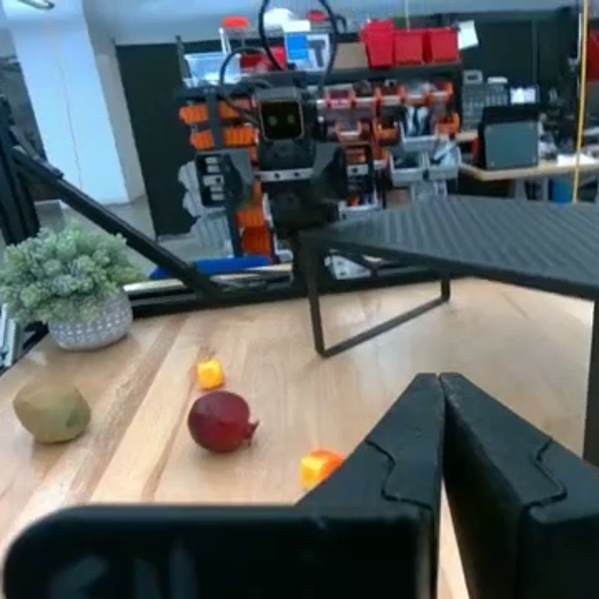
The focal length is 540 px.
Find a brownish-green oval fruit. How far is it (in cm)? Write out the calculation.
Pixel: (50, 405)
Edge pixels: (52, 383), (52, 441)
Size in the image = 441 - 383 = 58 px
True size ~ 4.9 cm
Distance = focal length * true size / size in the image = 540 * 4.9 / 58 = 45.6 cm
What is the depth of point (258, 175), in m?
0.556
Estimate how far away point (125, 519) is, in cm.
3.4
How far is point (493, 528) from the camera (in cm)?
6.8
